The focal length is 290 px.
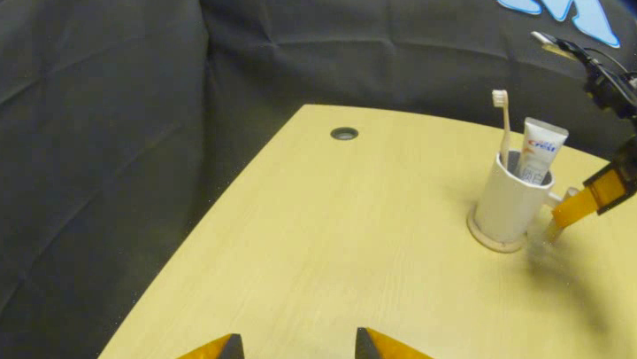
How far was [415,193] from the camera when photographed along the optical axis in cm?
42.4

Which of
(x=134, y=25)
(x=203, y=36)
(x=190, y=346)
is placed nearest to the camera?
(x=190, y=346)

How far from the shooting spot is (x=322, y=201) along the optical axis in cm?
42.6

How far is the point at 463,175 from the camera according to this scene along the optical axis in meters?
0.452

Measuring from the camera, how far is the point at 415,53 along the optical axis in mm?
623

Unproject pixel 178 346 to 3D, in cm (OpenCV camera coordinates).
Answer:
(-15.1, 20.3, 23.0)

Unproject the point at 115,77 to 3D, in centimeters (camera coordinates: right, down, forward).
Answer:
(-46.9, -30.3, 51.4)

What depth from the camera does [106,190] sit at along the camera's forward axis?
55.5 centimetres

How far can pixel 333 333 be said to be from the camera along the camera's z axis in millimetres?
250

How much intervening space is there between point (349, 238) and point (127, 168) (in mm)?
603

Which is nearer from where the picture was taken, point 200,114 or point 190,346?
point 190,346

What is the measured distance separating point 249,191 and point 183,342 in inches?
11.24

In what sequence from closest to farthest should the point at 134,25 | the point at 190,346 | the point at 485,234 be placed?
the point at 190,346
the point at 485,234
the point at 134,25

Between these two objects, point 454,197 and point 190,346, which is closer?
point 190,346

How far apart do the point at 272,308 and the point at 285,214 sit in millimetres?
165

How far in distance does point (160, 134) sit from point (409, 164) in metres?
0.651

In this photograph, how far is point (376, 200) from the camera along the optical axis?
1.372 feet

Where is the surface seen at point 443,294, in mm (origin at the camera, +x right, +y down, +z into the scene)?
(148, 142, 278)

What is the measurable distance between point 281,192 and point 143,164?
0.474 m

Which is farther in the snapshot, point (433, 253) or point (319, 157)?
point (319, 157)

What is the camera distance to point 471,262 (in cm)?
30.7

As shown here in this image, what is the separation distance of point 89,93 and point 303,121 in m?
0.511

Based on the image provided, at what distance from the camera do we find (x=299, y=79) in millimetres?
771
